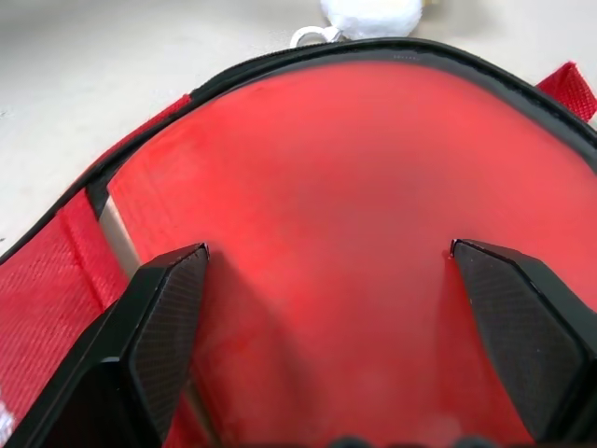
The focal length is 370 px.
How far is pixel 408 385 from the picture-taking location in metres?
0.087

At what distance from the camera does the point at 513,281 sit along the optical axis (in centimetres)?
7.4

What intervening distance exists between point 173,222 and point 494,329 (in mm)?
87

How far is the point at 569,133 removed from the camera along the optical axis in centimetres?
12.8

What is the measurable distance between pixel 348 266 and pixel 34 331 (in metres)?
0.082

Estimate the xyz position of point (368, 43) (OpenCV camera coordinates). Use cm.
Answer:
(3.1, -7.4, 14.9)

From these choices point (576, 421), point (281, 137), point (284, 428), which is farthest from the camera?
point (281, 137)

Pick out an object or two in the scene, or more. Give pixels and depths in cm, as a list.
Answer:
- table tennis paddle [318,169]: 11.4 cm

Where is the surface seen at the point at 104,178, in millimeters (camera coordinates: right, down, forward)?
(-61, -15, 118)

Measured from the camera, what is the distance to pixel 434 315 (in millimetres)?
95

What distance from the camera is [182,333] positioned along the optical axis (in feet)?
0.257

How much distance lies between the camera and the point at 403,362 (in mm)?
90

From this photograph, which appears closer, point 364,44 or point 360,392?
point 360,392

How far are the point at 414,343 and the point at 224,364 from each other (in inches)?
1.87

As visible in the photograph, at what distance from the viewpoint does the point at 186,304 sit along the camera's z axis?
0.266 ft

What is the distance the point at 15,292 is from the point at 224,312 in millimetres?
60

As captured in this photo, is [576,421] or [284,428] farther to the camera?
[284,428]

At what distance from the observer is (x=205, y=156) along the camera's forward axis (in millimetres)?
117
